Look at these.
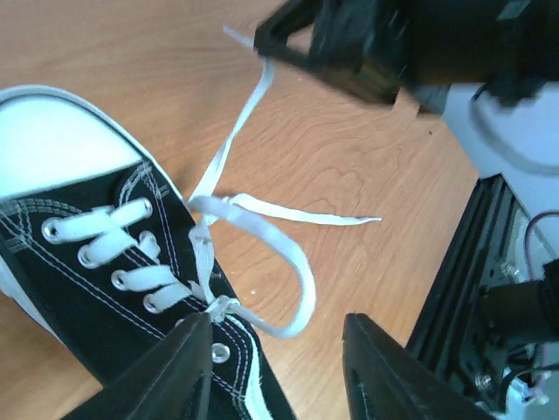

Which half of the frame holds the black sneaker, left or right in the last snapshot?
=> left
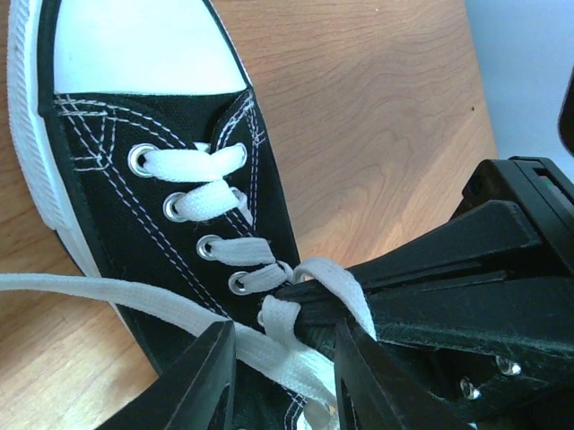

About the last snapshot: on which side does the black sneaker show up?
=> left
